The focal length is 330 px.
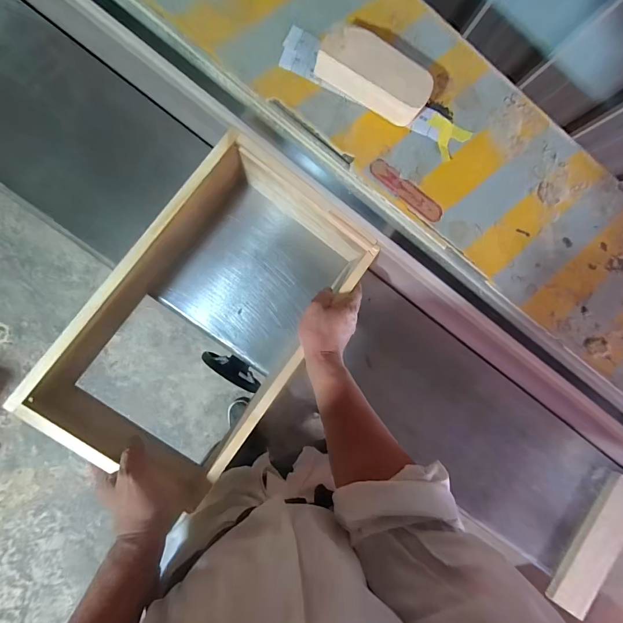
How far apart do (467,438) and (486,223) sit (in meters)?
0.411

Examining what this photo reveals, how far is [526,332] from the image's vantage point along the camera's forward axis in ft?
1.390

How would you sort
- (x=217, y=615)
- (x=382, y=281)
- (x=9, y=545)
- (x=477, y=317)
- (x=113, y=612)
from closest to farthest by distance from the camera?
(x=217, y=615)
(x=113, y=612)
(x=477, y=317)
(x=382, y=281)
(x=9, y=545)

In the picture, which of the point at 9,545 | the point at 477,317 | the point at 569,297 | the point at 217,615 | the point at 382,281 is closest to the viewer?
the point at 217,615

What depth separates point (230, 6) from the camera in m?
0.350

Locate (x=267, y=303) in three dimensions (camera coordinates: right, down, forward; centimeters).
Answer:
(-7.6, -1.4, 55.9)

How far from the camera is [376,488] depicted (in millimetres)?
312

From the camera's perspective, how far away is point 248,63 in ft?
1.136

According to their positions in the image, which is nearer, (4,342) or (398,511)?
(398,511)

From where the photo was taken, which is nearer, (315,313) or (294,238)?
(315,313)

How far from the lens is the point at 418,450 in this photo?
580 mm

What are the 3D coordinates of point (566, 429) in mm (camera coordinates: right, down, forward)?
(492, 229, 632)

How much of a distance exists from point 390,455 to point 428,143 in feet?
1.158

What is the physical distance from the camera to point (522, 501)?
0.617 metres

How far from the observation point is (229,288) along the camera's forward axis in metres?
0.549

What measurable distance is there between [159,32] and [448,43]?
32.5 cm

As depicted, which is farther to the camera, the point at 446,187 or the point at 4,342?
the point at 4,342

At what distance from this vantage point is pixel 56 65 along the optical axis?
0.519 metres

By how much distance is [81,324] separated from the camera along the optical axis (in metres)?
0.406

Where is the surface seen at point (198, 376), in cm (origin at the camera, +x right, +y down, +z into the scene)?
(-46.0, 26.6, 133.7)

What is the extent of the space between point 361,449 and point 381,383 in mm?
267

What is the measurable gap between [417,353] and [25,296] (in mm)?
1419

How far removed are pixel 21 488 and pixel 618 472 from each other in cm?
182.9
